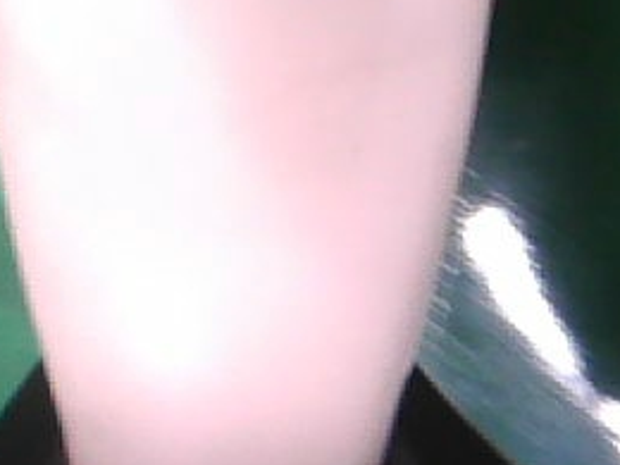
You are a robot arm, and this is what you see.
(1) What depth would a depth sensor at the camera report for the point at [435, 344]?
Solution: 6.9 inches
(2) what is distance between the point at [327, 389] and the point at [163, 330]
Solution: 0.5 inches
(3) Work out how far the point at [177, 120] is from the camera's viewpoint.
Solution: 3.2 inches
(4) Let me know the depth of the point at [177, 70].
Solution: 3.1 inches
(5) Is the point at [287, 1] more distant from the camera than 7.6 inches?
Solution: No
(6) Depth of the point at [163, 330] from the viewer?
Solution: 3.4 inches
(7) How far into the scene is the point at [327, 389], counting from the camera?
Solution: 3.6 inches
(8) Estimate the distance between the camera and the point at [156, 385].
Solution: 3.4 inches
